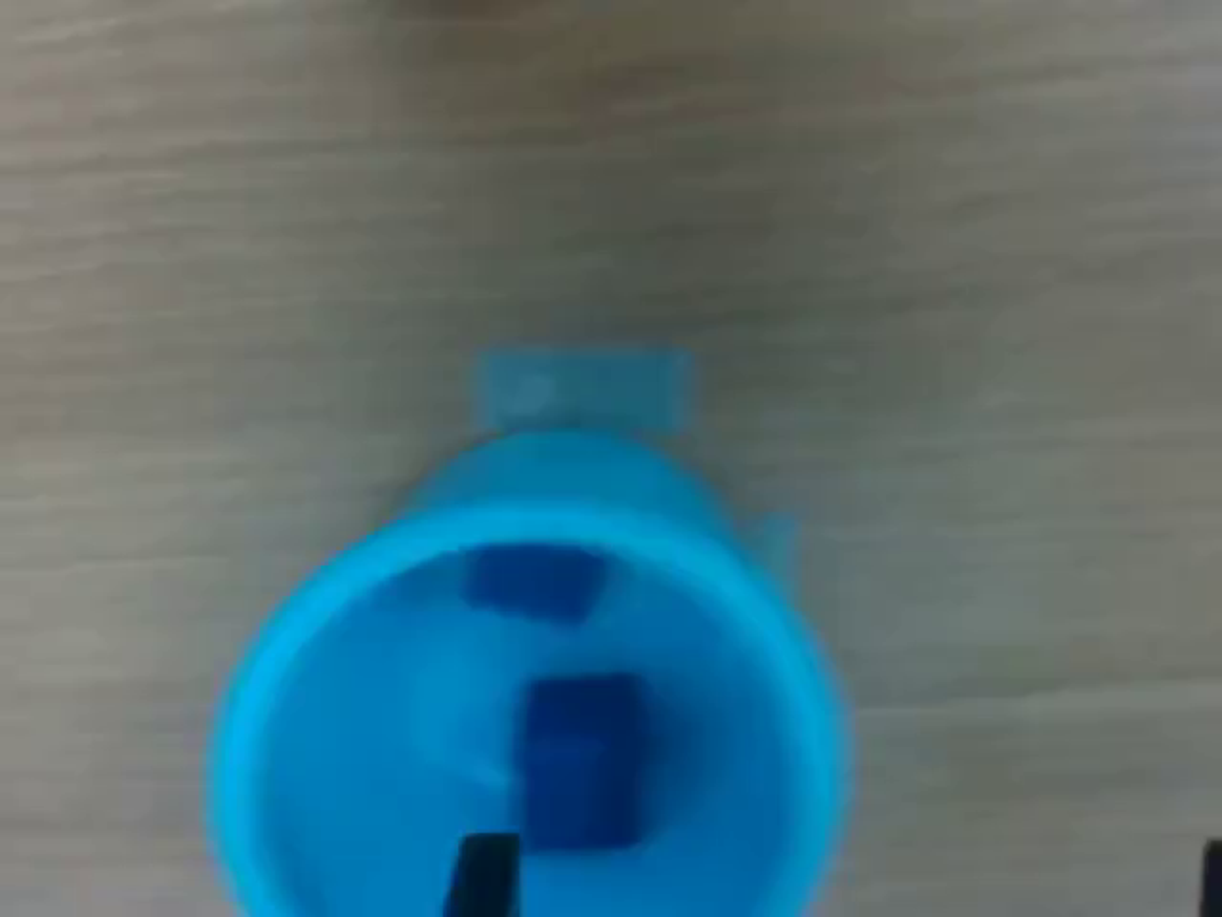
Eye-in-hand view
| range to the dark blue cube seen at (583, 746) | 0.230 metres. |
| the dark blue cube seen at (583, 746) width (real) | 0.025 metres. |
